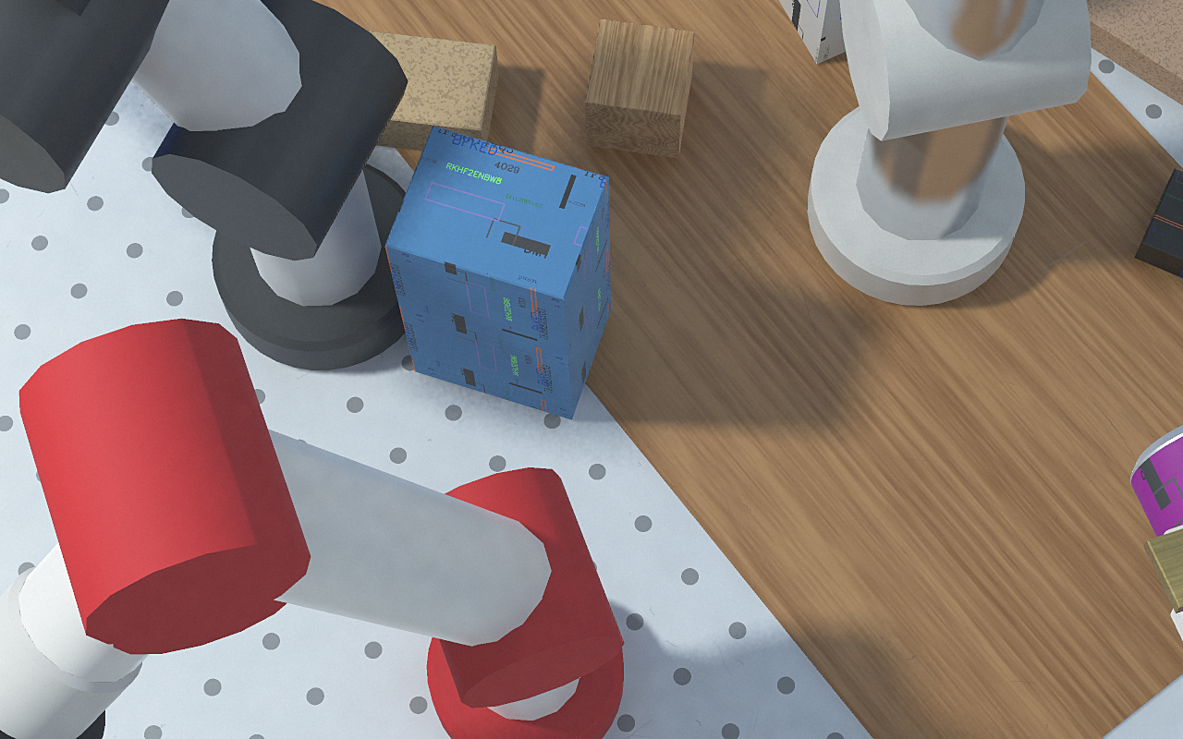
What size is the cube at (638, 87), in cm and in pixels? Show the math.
Physical size ≈ 6.9 cm
Endpoints: (629, 150), (647, 25)
Apparent size = √((647 - 629)² + (150 - 25)²) = 126 px
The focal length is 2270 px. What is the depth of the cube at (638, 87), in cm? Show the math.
Depth = focal length × physical size / apparent size = 2270 × 6.9 / 126 = 124.3 cm
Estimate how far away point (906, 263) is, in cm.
117.6
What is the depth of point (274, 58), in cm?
100.4
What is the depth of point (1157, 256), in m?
1.200
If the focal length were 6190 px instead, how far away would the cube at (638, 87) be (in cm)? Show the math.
Depth = focal length × physical size / apparent size = 6190 × 6.9 / 126 = 339.0 cm
